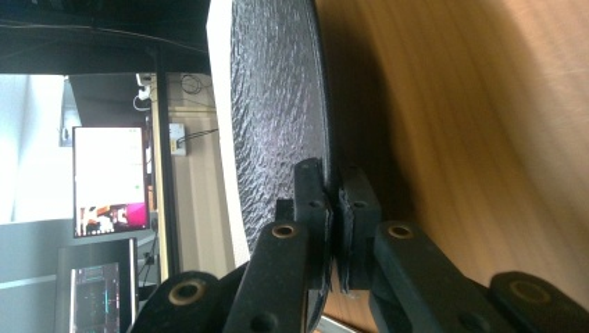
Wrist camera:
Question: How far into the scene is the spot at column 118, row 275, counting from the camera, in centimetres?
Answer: 158.5 centimetres.

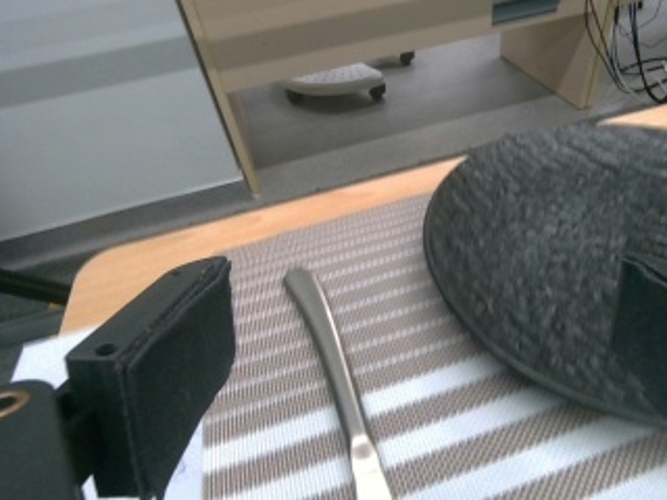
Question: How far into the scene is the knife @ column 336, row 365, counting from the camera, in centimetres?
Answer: 20.6 centimetres.

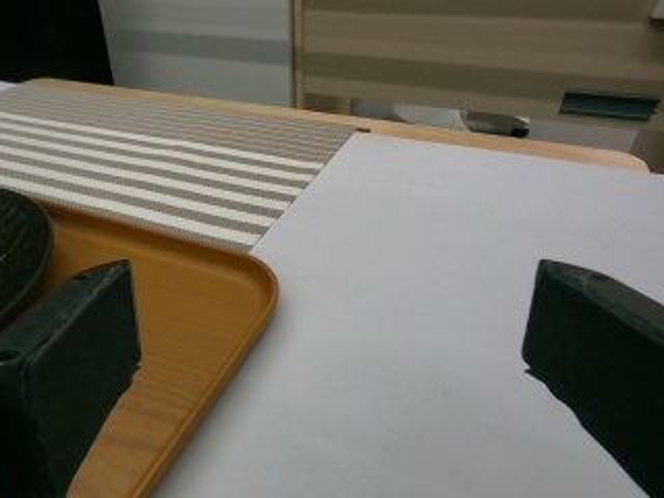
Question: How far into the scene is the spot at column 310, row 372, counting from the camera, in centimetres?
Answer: 19.7 centimetres.

